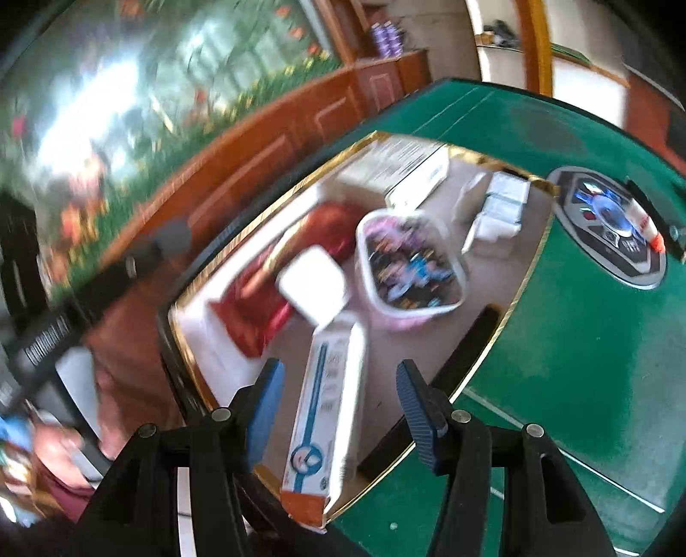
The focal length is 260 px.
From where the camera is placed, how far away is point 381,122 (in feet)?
1.24

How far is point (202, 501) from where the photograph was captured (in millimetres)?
39

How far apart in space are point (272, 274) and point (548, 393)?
238 mm

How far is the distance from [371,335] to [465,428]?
12.1cm

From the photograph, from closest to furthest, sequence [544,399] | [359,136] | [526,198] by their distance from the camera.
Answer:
1. [544,399]
2. [526,198]
3. [359,136]

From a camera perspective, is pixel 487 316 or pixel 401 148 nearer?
pixel 487 316

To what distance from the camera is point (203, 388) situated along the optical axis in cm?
17.1

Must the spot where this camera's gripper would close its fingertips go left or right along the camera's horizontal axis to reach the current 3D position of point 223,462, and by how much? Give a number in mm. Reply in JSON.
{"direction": "left", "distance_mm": 31}

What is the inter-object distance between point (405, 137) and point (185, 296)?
28.9 centimetres

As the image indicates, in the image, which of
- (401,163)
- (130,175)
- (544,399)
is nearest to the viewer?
(544,399)

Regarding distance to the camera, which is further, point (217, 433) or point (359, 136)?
point (359, 136)

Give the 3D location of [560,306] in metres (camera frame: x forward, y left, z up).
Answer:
(0.150, -0.170, -0.008)

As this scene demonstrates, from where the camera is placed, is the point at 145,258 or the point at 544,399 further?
the point at 544,399

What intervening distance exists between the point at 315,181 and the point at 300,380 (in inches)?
8.13

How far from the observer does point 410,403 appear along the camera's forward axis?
0.290 feet

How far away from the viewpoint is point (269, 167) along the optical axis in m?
0.96

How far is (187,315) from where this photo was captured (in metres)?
0.24

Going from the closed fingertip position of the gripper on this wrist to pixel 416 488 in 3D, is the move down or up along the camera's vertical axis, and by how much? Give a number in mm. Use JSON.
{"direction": "down", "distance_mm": 84}

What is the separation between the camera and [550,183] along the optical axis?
162 mm

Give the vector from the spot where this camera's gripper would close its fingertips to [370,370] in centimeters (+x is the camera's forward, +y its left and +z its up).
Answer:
(4.4, -2.0, -1.4)

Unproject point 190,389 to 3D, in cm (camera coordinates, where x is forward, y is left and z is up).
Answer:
(23.5, 15.7, -9.9)

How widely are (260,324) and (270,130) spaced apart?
3.177ft

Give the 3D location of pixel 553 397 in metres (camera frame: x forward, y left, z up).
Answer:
(0.122, -0.143, -0.068)

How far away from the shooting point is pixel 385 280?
0.17 metres

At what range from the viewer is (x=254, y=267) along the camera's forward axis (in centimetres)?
23.9

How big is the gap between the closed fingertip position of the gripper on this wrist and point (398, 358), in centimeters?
5.7
